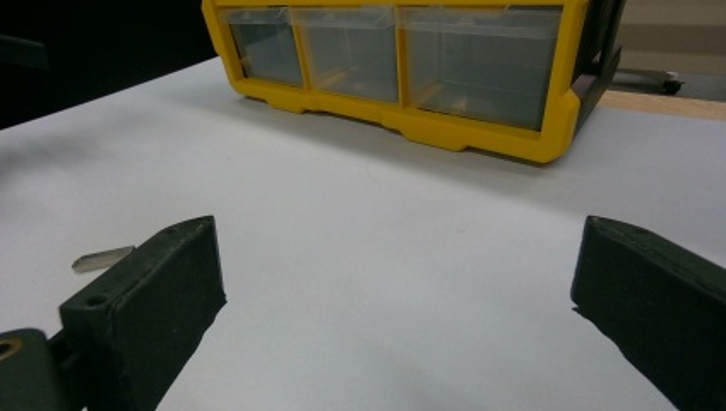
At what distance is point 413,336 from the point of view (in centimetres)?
17.3

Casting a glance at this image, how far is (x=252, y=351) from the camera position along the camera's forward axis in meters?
0.177

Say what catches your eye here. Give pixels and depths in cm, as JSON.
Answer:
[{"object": "organizer", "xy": [410, 69], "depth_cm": 30.4}]

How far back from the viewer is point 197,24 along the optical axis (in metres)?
1.004

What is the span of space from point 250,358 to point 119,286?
0.127 meters

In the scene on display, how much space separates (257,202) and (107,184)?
0.162m

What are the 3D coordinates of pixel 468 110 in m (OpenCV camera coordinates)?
(0.083, -0.074, 0.292)

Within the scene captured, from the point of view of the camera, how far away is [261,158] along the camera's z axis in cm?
33.5

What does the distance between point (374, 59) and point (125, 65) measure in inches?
33.63

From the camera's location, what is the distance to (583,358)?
0.508ft

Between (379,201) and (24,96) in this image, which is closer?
(379,201)

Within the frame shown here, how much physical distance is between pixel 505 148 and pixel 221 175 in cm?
23.1

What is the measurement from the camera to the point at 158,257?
72 mm

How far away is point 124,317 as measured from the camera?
0.197 ft

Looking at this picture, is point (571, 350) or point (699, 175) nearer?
point (571, 350)

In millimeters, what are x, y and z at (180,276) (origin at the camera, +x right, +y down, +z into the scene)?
(-37, 15, 76)

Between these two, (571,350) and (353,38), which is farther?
(353,38)

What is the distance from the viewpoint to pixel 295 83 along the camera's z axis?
40.5 cm
